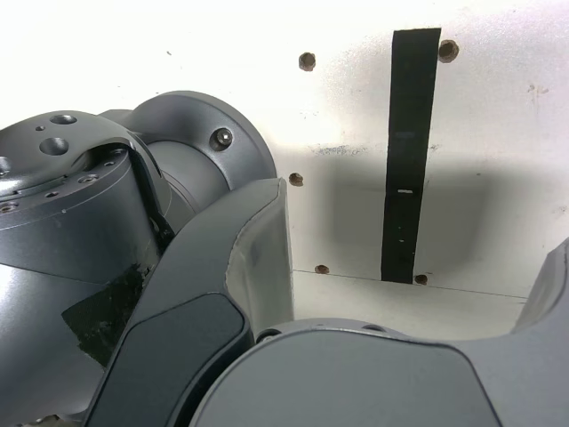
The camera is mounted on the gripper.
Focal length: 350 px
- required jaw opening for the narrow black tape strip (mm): 20
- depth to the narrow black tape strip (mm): 182
